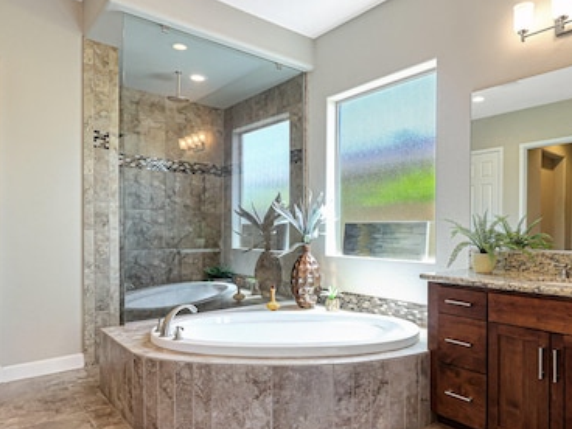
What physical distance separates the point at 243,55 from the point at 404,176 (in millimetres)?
1806

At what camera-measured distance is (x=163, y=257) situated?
12.3ft

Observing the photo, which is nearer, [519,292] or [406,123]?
[519,292]

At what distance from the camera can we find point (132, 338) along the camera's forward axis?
2.73 m

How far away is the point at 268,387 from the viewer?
2.11 metres

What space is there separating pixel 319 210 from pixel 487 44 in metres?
1.76

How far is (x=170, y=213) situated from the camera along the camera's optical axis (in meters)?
3.86

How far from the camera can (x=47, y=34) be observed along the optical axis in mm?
3449

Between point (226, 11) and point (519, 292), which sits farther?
point (226, 11)

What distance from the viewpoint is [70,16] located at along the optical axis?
3555 millimetres

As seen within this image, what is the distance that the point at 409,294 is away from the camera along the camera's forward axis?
3.06 metres

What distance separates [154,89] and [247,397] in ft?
9.28

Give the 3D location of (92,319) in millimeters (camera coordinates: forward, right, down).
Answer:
(3536, -1564, 868)

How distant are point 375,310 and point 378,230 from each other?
0.65 metres

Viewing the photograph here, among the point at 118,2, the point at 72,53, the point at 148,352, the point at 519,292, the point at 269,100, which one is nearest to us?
the point at 519,292

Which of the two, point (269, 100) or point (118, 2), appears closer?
point (118, 2)

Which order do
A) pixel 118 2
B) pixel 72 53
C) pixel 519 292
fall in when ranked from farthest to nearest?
1. pixel 72 53
2. pixel 118 2
3. pixel 519 292

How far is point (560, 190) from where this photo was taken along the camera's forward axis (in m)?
2.24

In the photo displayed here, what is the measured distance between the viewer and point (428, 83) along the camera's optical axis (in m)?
3.13

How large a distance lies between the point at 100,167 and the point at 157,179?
0.46m

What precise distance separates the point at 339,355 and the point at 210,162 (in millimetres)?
2484

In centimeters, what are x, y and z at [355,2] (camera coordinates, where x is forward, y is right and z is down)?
(339, 57, -169)

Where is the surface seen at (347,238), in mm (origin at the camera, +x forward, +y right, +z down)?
(3721, 566, 223)
